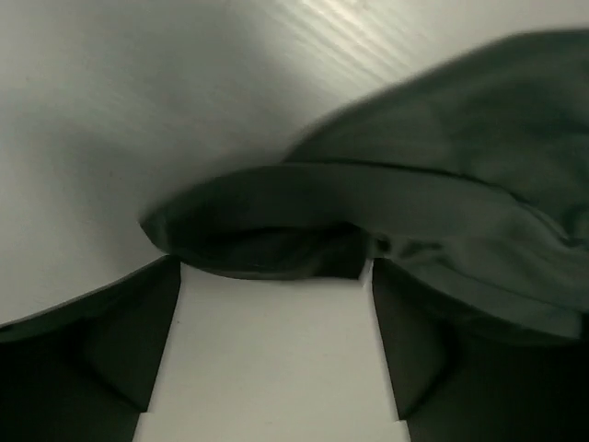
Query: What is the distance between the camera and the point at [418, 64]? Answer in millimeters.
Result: 148mm
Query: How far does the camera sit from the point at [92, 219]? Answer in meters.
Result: 0.168m
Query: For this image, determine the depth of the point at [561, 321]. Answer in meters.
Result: 0.228m
